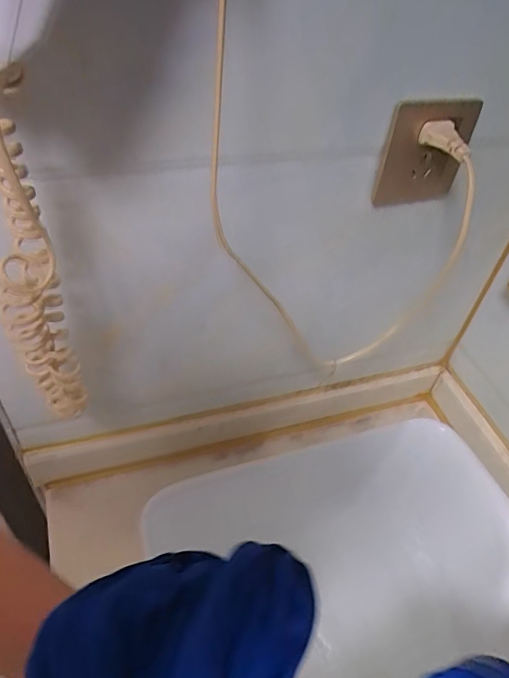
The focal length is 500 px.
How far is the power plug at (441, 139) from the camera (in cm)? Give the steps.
Edges: (421, 128), (470, 152)
Actual size ≈ 4.7 cm
Size in pixels = √((470 − 421)² + (152 − 128)²) = 55 px
Depth = focal length × actual size / size in pixels = 500 × 4.7 / 55 = 42.7 cm
